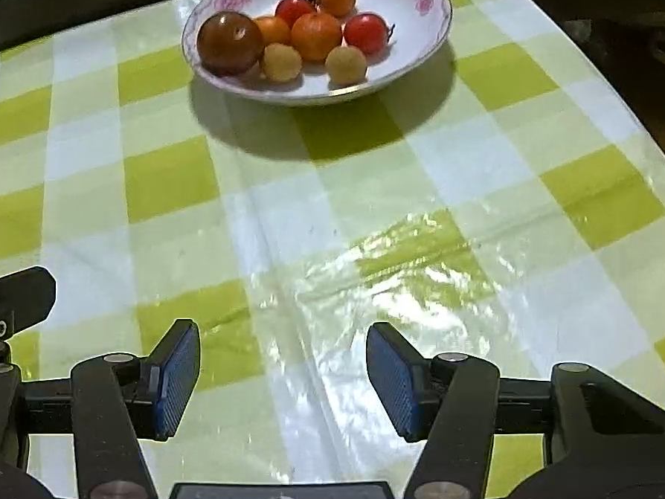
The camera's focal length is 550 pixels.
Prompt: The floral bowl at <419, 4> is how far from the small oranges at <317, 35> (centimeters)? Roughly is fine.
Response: 9 cm

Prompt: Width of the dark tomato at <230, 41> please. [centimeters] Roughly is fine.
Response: 4 cm

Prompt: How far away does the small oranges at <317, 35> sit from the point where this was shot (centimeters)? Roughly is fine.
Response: 35 cm

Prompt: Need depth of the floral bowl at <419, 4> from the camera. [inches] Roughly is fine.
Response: 14 in

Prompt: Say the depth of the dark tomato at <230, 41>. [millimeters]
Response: 326 mm

